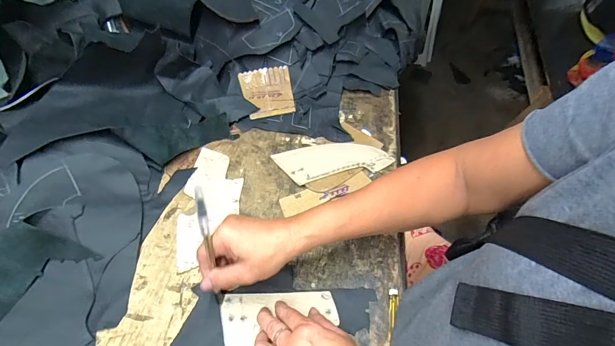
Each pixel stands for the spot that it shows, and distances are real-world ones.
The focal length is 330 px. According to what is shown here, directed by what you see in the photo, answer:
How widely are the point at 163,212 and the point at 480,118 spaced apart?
1.617 metres

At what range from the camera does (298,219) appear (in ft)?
1.130

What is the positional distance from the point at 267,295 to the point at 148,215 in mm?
197

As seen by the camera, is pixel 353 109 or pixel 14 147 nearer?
pixel 14 147

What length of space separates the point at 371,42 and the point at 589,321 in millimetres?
573

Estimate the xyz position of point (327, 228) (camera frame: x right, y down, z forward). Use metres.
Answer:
(0.021, 0.056, 0.333)

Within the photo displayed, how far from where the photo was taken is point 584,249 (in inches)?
7.69

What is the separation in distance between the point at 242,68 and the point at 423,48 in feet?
4.856

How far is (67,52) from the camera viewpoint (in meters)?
0.488

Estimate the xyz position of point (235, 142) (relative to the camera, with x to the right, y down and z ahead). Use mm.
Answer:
(-115, -48, 525)

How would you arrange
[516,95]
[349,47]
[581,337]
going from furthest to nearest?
[516,95]
[349,47]
[581,337]

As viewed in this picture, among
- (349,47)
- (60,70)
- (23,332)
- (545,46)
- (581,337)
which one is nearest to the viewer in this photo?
(581,337)

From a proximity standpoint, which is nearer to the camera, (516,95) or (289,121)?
(289,121)

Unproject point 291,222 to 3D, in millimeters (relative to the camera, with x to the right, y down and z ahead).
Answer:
(-17, 51, 342)

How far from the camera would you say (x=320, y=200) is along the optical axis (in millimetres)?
459

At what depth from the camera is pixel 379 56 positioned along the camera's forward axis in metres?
0.634

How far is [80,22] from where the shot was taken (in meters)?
0.524

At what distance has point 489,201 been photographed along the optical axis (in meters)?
0.332

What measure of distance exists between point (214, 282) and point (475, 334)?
0.237m

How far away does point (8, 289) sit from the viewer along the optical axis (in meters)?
0.358

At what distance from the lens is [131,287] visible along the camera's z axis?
390 millimetres

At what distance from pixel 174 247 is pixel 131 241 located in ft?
0.172

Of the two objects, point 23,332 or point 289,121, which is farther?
point 289,121
